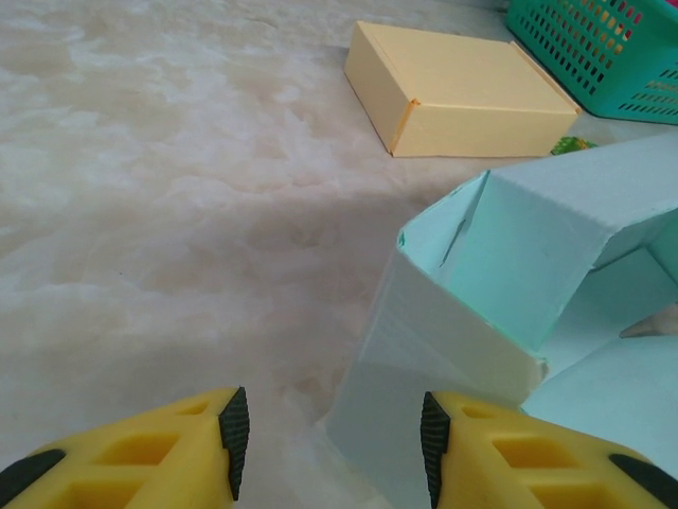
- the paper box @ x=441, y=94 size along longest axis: 17 centimetres
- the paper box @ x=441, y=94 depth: 27 centimetres
